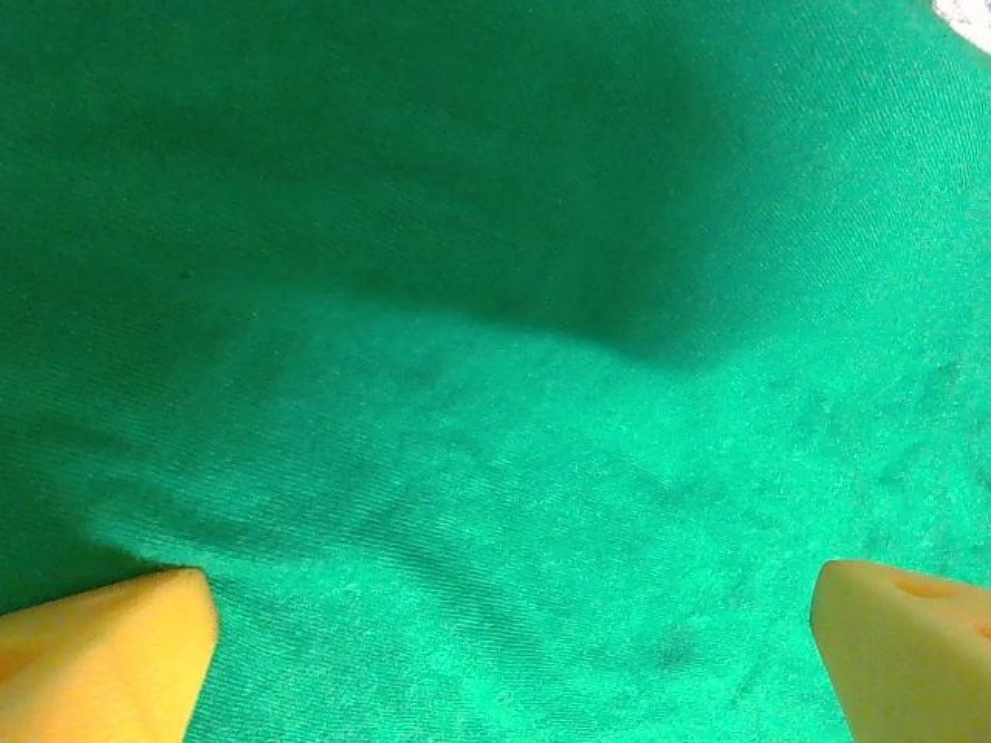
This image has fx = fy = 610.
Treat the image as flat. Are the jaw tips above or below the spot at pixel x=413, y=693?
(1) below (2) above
2
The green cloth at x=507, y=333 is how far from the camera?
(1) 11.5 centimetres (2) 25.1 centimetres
1
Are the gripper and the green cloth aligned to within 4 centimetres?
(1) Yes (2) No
1
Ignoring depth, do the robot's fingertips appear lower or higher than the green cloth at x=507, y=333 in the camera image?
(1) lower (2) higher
1
